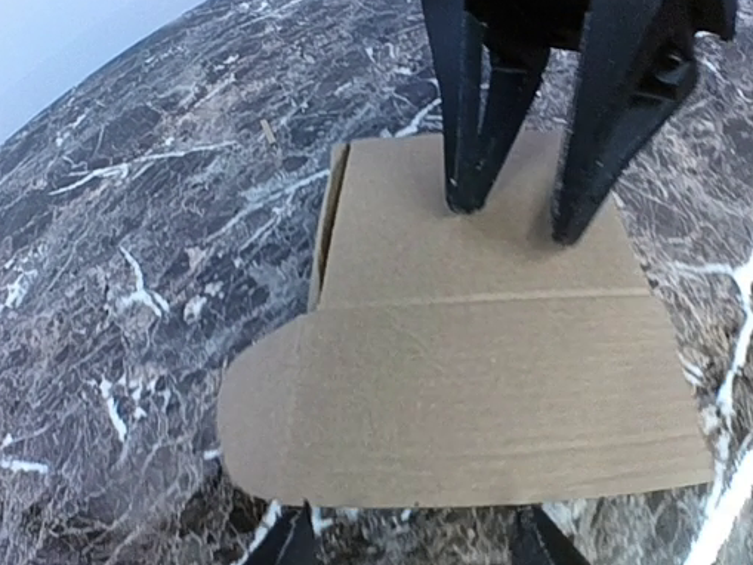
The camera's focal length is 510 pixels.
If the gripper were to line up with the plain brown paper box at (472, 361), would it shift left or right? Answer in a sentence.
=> That's right.
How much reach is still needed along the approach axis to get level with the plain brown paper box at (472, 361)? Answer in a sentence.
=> It's 1.9 inches.
